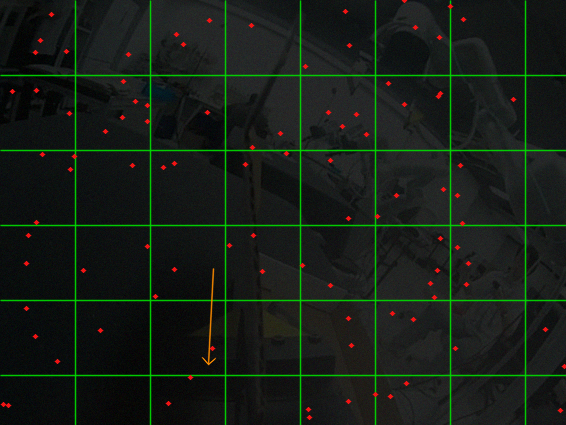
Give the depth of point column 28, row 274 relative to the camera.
0.13 m
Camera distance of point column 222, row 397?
0.06 m
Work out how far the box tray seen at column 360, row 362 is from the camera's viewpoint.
0.25 m
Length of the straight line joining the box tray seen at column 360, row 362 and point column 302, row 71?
4.69 m
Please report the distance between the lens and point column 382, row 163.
1.43 m
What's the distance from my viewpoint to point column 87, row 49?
2.28 m
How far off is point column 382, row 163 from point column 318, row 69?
3.50 m
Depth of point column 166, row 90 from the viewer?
1.69 m
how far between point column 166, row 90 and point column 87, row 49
2.15 m
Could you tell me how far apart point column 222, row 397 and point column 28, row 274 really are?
0.20 m
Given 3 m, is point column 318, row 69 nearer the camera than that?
no
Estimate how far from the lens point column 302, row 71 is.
4.14 m
